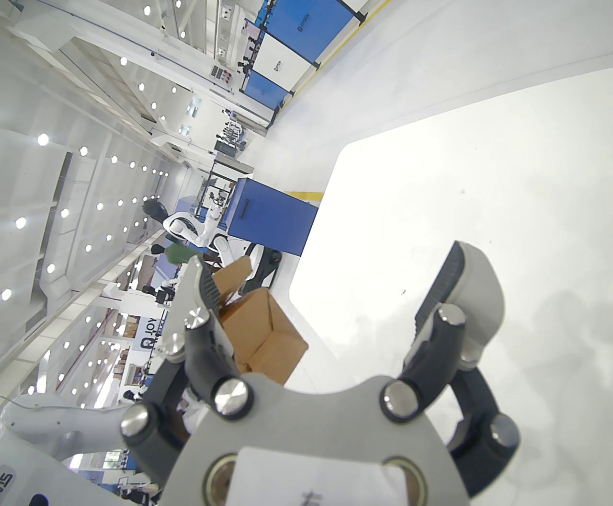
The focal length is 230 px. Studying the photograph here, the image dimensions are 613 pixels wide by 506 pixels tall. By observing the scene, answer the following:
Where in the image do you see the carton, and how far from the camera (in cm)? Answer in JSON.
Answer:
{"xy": [262, 330], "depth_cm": 21.9}

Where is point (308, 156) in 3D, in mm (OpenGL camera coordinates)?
(-52, 1153, -3073)

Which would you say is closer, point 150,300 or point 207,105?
point 150,300

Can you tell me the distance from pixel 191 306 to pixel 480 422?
101 millimetres

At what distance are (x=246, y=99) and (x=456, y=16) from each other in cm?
480.8

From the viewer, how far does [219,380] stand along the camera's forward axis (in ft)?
0.20

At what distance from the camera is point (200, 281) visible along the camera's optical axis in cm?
9.6

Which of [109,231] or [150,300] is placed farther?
[109,231]

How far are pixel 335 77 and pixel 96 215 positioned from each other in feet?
19.75

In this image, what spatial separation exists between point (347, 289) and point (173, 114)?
7.59 metres

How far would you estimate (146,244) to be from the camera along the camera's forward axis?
6.23m

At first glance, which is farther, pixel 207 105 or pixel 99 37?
pixel 207 105

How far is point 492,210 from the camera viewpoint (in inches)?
13.78

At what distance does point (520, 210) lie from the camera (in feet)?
1.04

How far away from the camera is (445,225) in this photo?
41.0 centimetres

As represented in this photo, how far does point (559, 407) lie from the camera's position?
0.726 ft

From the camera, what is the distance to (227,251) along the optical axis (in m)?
2.93

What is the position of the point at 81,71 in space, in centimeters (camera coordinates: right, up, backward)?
(-395.5, 291.3, -342.0)
